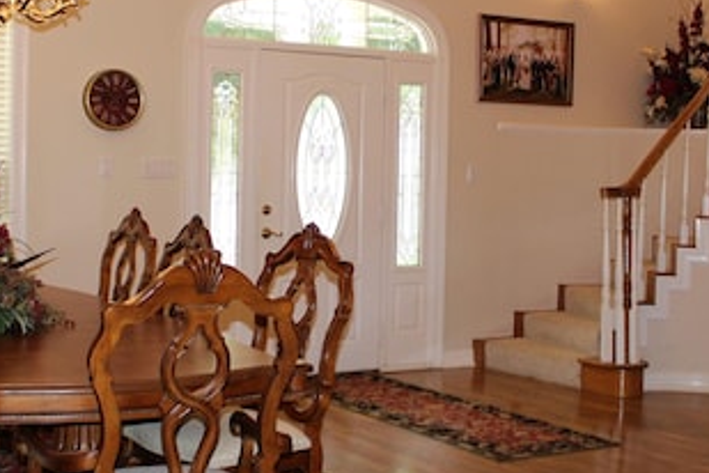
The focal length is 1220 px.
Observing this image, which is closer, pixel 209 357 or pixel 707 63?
pixel 209 357

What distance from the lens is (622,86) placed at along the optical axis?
27.8ft

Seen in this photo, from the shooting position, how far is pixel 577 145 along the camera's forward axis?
818cm

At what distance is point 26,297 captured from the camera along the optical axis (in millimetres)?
3701

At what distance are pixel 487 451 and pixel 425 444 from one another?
294 millimetres

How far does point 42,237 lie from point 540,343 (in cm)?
317

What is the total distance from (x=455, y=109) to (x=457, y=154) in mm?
291

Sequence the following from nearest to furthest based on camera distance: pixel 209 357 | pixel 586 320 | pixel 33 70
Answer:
pixel 209 357
pixel 33 70
pixel 586 320

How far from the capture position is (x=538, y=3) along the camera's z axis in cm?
804

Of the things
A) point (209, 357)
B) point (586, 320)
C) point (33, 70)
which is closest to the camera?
point (209, 357)

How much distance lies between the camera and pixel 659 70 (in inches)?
328

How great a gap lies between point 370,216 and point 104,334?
16.2 feet

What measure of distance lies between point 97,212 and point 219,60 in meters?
1.12

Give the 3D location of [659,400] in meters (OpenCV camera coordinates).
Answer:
(1.69, 0.91, 6.78)

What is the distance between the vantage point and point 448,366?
25.5 ft

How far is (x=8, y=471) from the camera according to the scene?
4.92 m

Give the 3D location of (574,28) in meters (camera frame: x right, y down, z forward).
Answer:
(1.49, -1.40, 8.20)

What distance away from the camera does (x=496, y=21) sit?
783 cm

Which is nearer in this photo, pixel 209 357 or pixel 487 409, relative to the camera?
pixel 209 357

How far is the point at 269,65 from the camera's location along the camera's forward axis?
7.05m

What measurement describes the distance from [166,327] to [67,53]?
2965 millimetres

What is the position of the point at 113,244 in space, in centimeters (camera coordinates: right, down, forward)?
(-93, 3, 467)

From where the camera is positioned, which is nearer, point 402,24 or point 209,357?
point 209,357
